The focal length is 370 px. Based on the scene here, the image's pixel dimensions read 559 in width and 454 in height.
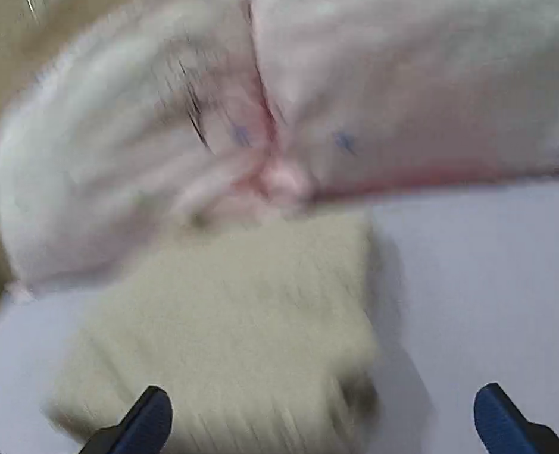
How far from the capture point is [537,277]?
0.209m

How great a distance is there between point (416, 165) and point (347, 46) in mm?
129

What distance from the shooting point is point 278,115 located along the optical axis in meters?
0.374

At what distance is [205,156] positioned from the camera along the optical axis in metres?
0.387

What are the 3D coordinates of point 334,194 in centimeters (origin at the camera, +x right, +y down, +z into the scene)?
(5.4, -3.3, 36.4)

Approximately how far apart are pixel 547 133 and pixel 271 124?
283 mm

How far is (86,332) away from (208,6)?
0.365 m

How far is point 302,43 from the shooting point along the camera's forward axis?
1.080 ft

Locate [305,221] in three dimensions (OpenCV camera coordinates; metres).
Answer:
(0.020, -0.005, 0.286)

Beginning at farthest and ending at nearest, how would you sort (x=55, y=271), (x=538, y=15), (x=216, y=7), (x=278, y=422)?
(x=55, y=271)
(x=216, y=7)
(x=538, y=15)
(x=278, y=422)

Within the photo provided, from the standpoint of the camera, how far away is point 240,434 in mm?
142

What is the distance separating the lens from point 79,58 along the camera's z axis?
422 mm

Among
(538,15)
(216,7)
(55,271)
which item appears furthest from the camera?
(55,271)

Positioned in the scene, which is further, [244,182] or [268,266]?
[244,182]

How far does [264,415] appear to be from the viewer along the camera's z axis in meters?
0.141

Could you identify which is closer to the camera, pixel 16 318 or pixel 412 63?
pixel 412 63

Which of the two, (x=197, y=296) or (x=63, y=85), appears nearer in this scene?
(x=197, y=296)

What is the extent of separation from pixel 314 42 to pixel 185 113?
0.156 metres

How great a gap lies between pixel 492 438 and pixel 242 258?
0.206 m

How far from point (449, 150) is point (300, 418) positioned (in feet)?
0.892

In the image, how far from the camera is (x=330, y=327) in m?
0.176

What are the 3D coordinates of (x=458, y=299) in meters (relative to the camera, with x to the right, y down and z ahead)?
(0.120, 0.047, 0.224)

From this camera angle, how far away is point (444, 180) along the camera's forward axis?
32.5cm
